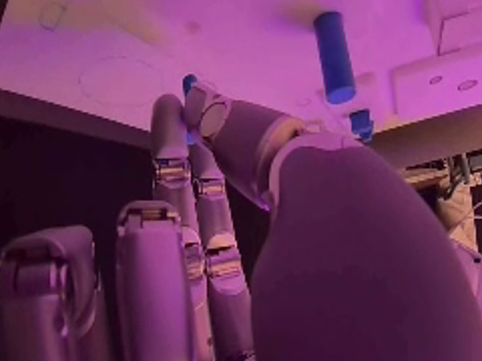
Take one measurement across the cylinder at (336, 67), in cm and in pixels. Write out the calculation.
Real span ≈ 4.3 cm
Opposite edges: (328, 12), (341, 101)
Apparent span = √((341 - 328)² + (101 - 12)²) = 90 px
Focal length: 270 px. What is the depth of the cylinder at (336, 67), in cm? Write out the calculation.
Depth = focal length · real span / apparent span = 270 · 4.3 / 90 = 12.9 cm
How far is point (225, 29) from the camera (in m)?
0.144
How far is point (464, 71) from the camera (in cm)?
19.6
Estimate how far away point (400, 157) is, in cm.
54.2
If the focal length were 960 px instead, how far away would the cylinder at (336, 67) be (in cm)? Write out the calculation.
Depth = focal length · real span / apparent span = 960 · 4.3 / 90 = 45.9 cm
